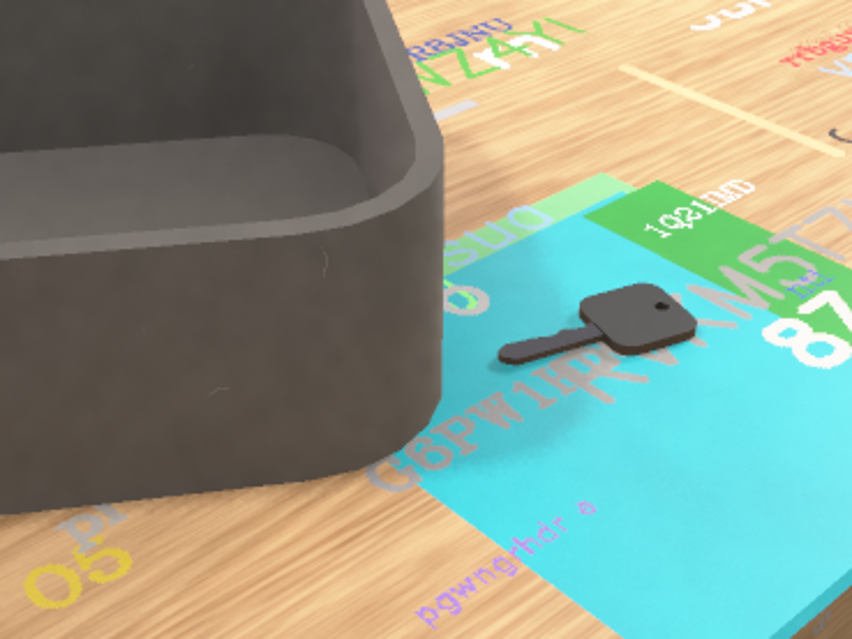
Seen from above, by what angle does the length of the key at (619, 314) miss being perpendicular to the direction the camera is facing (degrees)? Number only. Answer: 26
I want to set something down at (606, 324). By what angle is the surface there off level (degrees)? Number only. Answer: 3
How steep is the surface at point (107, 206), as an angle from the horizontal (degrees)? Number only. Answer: 0
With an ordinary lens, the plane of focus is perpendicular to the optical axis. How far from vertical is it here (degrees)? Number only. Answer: 34
